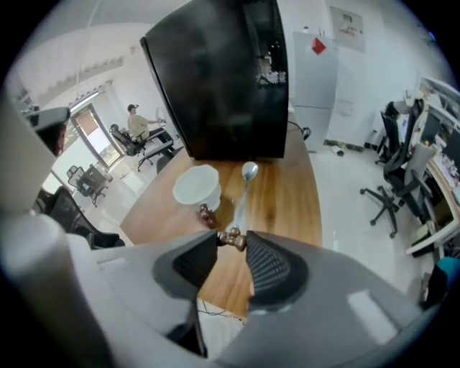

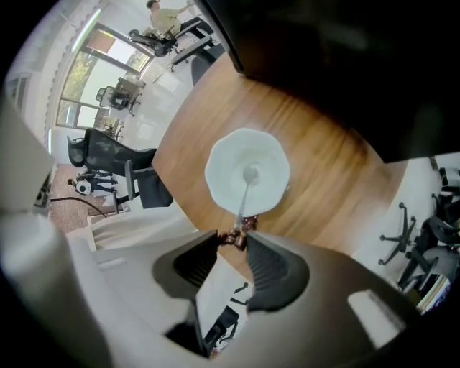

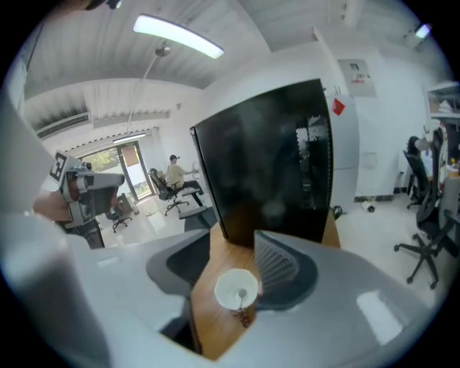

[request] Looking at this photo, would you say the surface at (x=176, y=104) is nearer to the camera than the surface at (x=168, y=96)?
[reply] nope
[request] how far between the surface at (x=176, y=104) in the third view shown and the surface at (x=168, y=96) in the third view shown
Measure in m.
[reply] 0.559
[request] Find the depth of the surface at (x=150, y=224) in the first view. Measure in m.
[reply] 0.269
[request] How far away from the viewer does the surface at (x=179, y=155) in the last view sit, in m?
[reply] 3.494
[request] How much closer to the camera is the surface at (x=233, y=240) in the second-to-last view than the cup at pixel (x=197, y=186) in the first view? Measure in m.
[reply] 0.163
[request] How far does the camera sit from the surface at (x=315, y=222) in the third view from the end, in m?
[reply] 0.193
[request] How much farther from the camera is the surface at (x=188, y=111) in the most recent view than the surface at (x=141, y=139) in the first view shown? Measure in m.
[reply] 0.775
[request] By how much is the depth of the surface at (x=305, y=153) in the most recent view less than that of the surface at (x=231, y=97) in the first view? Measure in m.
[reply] 0.039
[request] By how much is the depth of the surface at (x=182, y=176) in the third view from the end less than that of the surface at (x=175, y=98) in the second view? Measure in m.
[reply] 1.229
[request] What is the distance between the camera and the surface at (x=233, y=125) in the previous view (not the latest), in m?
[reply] 0.223
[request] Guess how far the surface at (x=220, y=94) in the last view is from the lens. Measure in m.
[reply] 1.959
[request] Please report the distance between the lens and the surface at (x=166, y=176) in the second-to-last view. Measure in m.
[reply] 0.309
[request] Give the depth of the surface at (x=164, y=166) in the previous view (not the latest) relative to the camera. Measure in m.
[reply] 0.313
